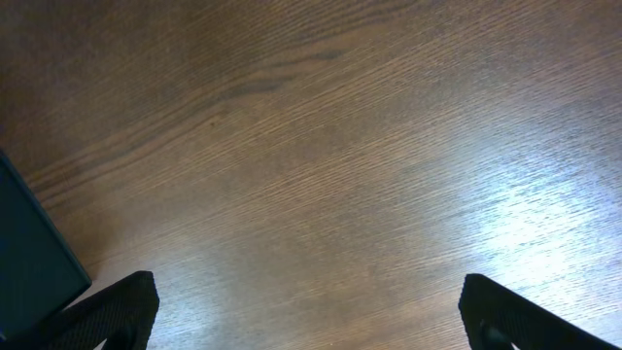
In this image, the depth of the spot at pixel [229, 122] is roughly 26 cm.
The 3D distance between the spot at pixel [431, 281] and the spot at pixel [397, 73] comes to 18 cm.
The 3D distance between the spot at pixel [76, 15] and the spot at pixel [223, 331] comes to 31 cm.
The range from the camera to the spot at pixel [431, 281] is 28 cm.
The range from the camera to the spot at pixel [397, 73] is 23 cm.
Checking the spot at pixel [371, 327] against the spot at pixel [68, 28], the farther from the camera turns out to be the spot at pixel [371, 327].
